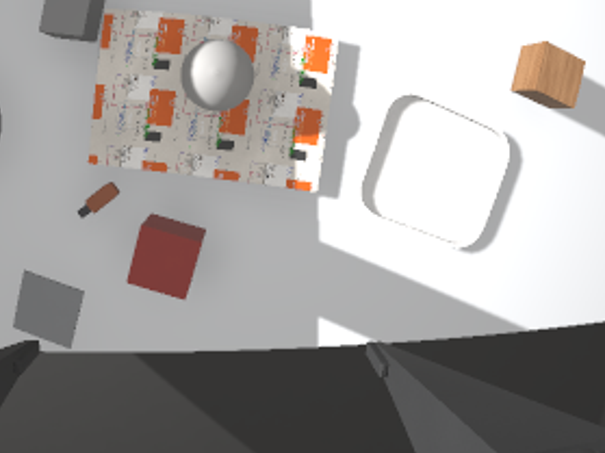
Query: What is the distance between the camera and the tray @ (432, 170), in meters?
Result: 0.462
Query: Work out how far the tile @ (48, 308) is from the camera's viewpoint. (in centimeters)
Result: 45.0
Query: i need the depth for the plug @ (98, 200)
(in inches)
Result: 16.8
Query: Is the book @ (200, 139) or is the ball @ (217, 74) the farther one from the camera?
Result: book
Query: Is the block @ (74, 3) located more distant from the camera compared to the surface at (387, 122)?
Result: no
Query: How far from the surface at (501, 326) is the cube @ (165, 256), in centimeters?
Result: 34.0
